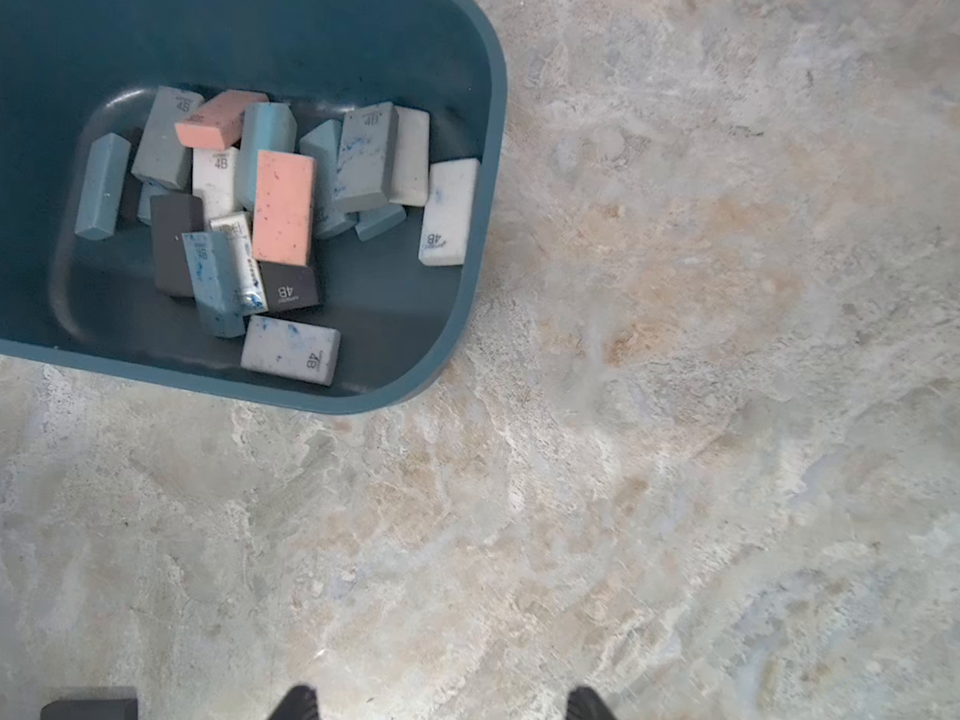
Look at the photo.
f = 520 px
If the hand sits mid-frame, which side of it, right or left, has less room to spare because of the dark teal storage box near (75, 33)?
left
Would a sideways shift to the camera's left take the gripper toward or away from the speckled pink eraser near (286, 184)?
toward
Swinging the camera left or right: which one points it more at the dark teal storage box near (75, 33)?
left
